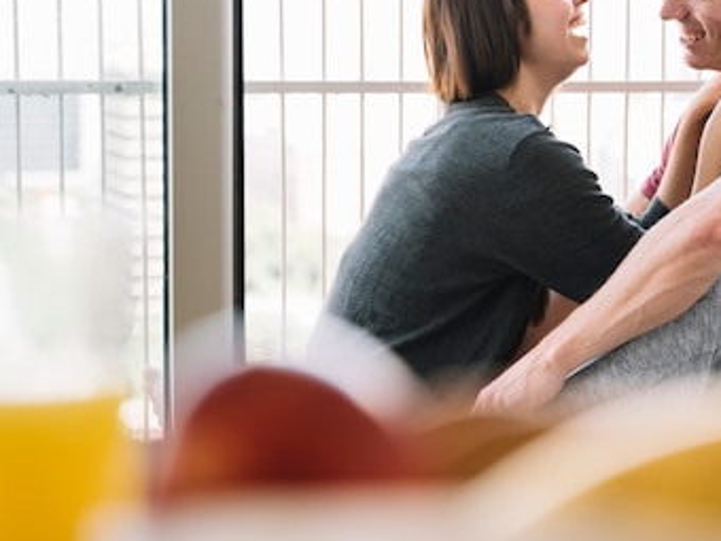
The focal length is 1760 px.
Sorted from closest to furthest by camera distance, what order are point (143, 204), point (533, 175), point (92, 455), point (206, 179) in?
point (92, 455) → point (533, 175) → point (206, 179) → point (143, 204)

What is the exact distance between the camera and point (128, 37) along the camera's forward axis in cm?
337

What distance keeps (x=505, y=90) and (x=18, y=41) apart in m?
1.28

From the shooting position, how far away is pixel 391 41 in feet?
12.8

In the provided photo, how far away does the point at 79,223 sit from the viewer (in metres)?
0.55

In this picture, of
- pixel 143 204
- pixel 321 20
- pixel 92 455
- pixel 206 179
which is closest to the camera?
pixel 92 455

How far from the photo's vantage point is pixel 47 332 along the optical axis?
21.6 inches

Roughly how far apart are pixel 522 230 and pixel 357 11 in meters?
1.72

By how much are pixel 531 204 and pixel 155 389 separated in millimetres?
1075

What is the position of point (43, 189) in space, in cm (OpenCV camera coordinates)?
(-64, -16, 359)

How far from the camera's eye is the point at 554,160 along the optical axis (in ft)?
7.33

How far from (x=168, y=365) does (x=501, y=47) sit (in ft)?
2.57

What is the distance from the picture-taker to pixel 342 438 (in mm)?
394

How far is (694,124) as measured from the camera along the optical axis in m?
2.51

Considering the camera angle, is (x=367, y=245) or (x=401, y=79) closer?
(x=367, y=245)

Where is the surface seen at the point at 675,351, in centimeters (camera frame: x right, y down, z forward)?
(39, 10, 218)

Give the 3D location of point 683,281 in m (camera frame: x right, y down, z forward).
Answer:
(0.39, 0.01, 2.11)

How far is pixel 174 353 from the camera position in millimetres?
2692

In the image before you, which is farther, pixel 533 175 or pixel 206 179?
pixel 206 179

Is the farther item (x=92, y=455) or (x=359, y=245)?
(x=359, y=245)

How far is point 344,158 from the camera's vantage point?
3884 mm

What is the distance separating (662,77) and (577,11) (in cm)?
157

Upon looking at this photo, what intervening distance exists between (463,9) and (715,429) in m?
2.12
